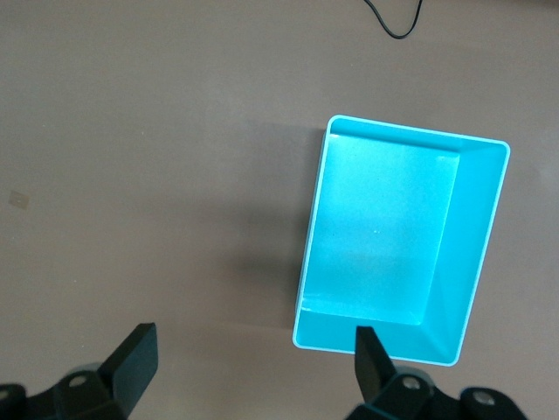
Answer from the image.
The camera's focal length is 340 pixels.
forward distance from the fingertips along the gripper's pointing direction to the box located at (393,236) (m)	0.381
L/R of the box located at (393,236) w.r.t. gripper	right
